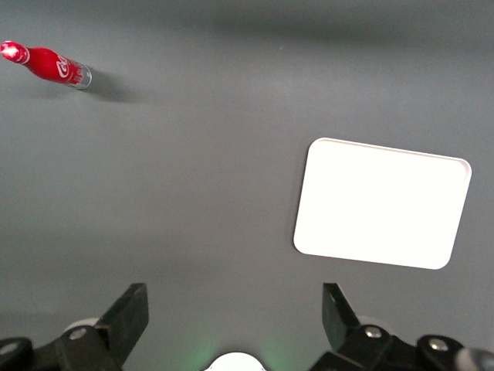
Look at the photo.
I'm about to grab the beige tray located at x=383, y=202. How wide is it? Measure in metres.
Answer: 0.26 m
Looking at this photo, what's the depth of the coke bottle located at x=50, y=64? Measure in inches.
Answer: 19 in
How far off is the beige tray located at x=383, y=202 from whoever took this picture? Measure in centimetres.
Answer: 67 cm
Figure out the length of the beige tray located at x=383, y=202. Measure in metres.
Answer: 0.38 m
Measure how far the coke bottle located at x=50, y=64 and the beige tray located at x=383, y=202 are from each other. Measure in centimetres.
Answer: 70 cm
